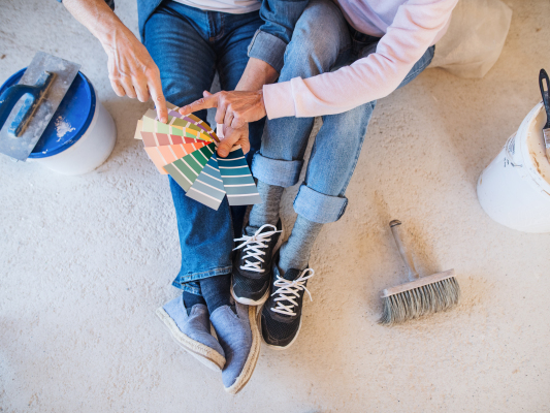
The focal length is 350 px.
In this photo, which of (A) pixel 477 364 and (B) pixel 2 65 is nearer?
(A) pixel 477 364

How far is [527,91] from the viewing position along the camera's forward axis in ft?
3.54

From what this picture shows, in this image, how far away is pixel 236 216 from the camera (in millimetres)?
910

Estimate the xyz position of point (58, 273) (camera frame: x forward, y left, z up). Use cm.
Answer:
(96, 59, -18)

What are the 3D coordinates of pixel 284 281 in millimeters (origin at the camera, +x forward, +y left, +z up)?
(861, -24, -185)

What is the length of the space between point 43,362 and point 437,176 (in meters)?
1.18

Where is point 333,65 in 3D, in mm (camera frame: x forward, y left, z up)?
(804, -137, 327)

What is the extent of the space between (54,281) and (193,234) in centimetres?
45

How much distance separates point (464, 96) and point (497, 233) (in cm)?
44

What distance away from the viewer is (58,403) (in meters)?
0.87

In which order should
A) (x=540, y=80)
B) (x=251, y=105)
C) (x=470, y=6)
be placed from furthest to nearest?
(x=470, y=6)
(x=540, y=80)
(x=251, y=105)

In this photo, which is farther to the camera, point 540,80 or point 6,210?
point 6,210

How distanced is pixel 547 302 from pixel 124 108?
133cm

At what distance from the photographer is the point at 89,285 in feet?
3.11

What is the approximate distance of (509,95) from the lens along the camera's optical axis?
108cm

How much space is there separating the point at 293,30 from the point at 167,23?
0.30 m

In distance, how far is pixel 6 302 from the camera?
938 millimetres

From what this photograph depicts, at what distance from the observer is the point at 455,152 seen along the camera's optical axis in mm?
1039

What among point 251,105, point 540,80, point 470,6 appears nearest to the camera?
point 251,105

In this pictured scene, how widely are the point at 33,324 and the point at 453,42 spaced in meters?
1.36

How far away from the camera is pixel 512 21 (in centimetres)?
114

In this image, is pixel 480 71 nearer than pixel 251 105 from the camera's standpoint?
No

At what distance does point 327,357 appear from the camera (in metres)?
0.90
